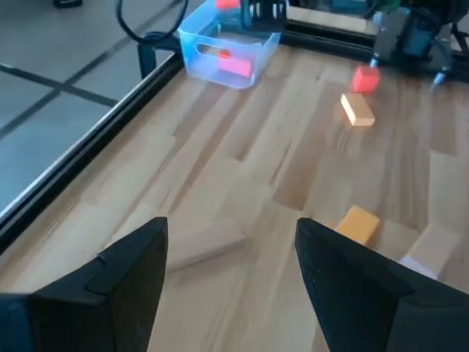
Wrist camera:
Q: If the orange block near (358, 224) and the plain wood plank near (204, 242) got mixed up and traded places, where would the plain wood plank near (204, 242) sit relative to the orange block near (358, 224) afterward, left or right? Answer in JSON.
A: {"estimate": "right"}
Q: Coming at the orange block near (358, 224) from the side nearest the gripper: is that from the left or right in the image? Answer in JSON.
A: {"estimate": "left"}
